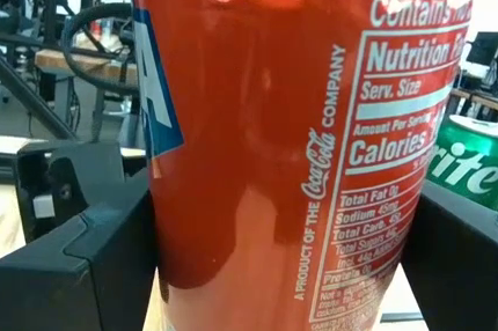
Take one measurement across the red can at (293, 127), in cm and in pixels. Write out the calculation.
Real size ≈ 5.5 cm
Opposite edges: (145, 127), (434, 127)
Apparent size = 434 - 145 = 289 px
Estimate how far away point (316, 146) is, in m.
0.062
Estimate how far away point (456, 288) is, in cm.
7.5
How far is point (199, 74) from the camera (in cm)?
6.2
